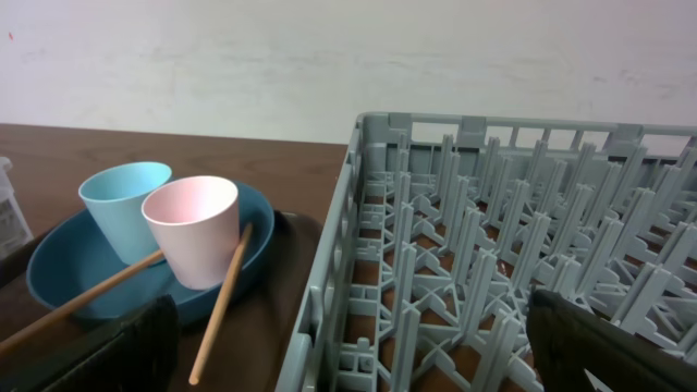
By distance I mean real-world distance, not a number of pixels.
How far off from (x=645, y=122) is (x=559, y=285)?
1.486 ft

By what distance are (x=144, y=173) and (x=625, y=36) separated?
2.104 ft

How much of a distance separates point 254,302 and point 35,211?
1.120 feet

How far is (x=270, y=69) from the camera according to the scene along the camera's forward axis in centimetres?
58.0

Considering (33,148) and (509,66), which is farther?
(33,148)

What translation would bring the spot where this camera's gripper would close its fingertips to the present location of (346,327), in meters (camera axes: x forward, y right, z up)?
(0.191, 0.002, -0.073)

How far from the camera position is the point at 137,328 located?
7.8 centimetres

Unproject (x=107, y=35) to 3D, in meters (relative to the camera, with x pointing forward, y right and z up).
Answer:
(0.588, -0.400, 0.268)

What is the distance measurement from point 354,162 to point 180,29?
1.387 ft

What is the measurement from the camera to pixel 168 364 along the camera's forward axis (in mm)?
91

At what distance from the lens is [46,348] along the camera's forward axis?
0.271 meters

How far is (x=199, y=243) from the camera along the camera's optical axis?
0.281 meters

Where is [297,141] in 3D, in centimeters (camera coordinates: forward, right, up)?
(63.8, -8.5, 9.6)

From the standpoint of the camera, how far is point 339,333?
25.8 centimetres

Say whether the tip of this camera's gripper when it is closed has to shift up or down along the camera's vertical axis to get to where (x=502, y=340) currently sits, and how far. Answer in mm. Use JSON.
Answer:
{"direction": "down", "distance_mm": 51}

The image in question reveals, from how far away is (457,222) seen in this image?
0.364 m

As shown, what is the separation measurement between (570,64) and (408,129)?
27.6 cm

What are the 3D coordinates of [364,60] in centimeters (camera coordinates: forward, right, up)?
(55.2, 3.0, 21.0)

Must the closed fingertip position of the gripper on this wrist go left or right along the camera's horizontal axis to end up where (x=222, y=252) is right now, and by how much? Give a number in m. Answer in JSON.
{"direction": "left", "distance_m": 0.103}

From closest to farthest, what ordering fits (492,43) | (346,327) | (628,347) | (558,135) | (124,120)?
1. (628,347)
2. (346,327)
3. (558,135)
4. (492,43)
5. (124,120)

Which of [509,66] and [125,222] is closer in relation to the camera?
[125,222]

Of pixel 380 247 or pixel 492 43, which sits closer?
pixel 380 247

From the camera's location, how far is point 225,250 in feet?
0.988

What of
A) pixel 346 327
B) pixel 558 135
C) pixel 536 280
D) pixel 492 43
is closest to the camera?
pixel 346 327

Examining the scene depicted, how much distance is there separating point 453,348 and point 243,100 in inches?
20.30

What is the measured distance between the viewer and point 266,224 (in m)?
0.343

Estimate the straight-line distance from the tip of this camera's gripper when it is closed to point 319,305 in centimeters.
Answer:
10.6
